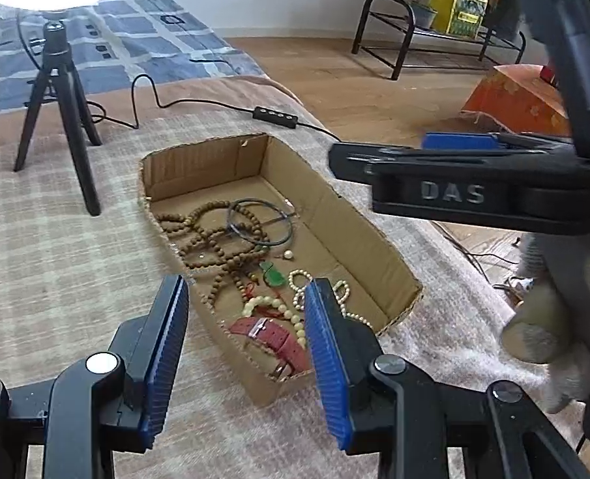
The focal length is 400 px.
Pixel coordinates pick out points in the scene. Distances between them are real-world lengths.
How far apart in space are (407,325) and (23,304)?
364 millimetres

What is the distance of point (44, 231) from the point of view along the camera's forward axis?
35.4cm

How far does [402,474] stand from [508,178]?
0.300ft

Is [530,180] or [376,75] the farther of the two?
[376,75]

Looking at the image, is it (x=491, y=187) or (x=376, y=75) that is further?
(x=376, y=75)

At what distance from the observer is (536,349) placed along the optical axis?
0.478ft

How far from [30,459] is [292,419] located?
20.2 cm

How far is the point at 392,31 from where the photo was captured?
219.5 centimetres

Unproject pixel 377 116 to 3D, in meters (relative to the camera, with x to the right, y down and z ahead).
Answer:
(0.324, -0.463, 1.473)

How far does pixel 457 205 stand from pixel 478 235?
108.3 centimetres

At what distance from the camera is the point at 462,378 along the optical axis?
34.8cm

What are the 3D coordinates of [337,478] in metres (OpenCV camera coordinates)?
(0.038, 0.185, 0.270)

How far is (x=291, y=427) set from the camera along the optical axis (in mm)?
293

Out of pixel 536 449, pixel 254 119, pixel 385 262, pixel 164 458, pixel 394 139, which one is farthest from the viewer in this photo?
pixel 394 139

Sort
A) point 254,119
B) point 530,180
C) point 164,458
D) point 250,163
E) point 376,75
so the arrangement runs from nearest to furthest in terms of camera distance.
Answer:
point 530,180 < point 164,458 < point 250,163 < point 254,119 < point 376,75

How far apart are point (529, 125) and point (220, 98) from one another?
1.364 meters

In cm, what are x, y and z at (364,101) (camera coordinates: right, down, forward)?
(29.2, -54.6, 154.5)

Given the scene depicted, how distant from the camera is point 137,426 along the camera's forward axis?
6.9cm

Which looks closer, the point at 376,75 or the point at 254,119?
the point at 254,119

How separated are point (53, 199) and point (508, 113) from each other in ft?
5.428

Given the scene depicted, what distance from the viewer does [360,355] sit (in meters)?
0.092

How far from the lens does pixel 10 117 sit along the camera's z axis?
1.512 ft

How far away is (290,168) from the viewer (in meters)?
0.447
